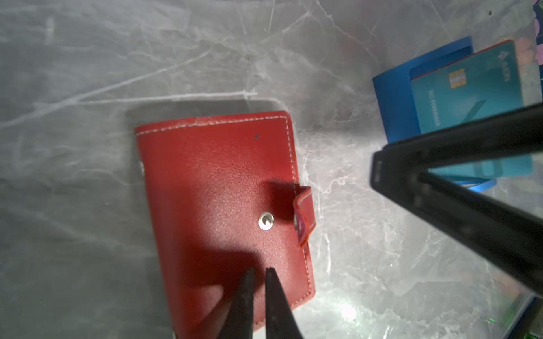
(1) How far do I shift left or right to line up with the teal-blue card?
Solution: right 151 millimeters
(2) Determine whether the gripper is lined up with the wallet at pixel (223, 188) to a tolerance of 20 millimeters.
Solution: no
(3) How much does the wrist need to advance for the fingertips to be even with the teal-blue card?
Solution: 80 millimeters
(4) How far forward is the wallet, measured from the fingertips along where the gripper points?
Solution: 12 millimeters
